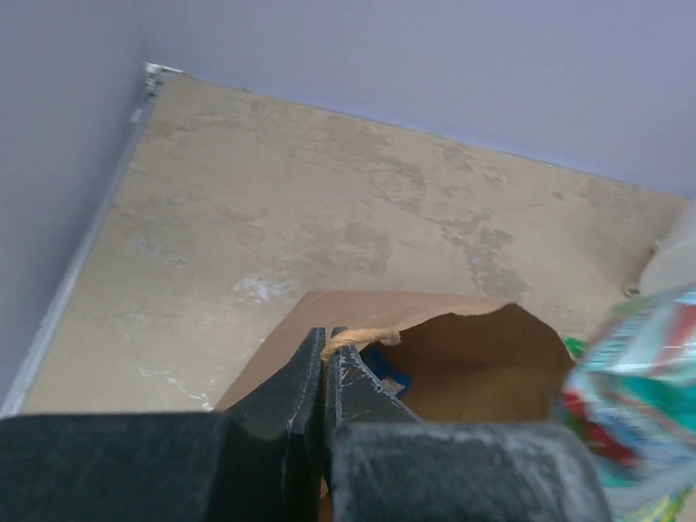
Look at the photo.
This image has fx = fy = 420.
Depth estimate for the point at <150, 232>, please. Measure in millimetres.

From the lens, the point at <150, 232> is about 564 millimetres away.

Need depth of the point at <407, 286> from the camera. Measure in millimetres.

The point at <407, 286> is at a depth of 611 millimetres.

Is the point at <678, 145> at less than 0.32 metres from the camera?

No.

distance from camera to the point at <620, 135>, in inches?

The z-distance from the camera to the point at <620, 135> is 28.9 inches.

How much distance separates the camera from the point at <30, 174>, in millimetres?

The point at <30, 174> is at a depth of 448 millimetres.

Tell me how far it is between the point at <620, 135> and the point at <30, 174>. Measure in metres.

A string stretched from the point at <620, 135> to the point at <30, 174> would measure 0.874 metres.

